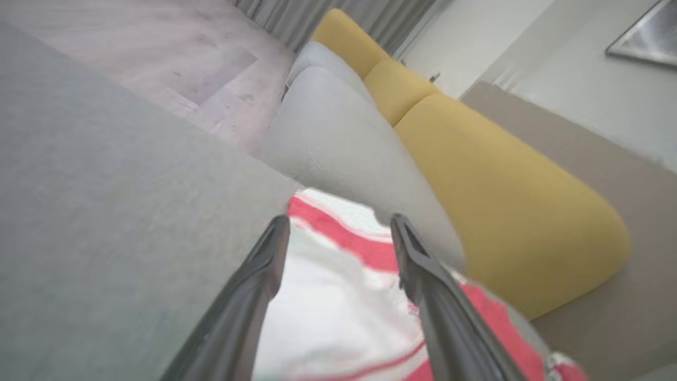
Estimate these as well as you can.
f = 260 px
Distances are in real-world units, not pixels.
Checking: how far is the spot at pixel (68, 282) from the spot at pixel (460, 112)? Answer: About 131.9 cm.
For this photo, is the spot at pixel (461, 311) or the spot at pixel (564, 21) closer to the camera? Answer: It's the spot at pixel (461, 311).
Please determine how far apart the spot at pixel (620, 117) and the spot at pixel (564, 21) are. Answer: approx 77.3 cm
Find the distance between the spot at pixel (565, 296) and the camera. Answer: 69.6 cm.
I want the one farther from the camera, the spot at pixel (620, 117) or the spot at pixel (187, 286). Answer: The spot at pixel (620, 117) is the more distant one.
